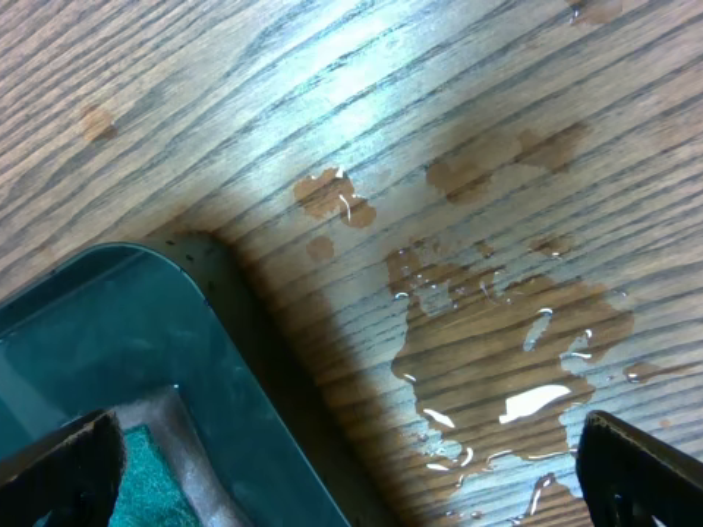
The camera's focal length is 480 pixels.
camera to the glossy black tray near (75, 352) distance pls
(Unit: meters)
=> 0.190 m
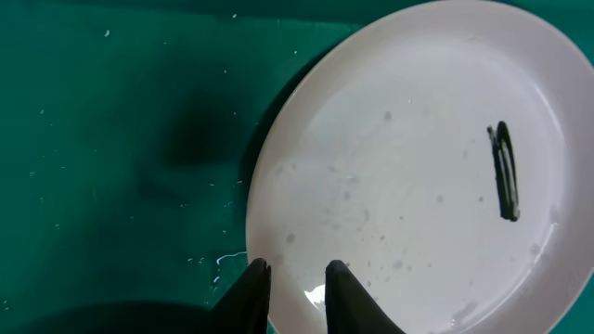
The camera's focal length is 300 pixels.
camera to the white plate near (399, 186) distance pls
(Unit: meters)
=> 0.152 m
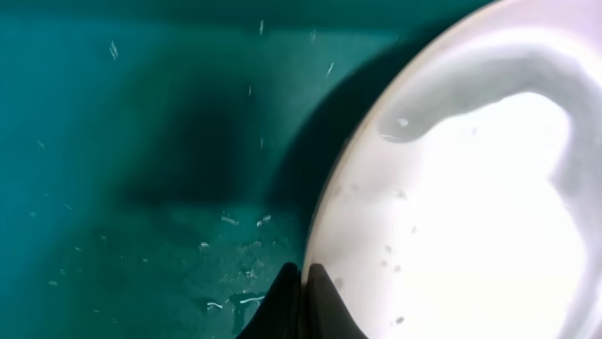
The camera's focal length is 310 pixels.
camera to the spot at (217, 292) distance pls
(Unit: meters)
=> 0.127 m
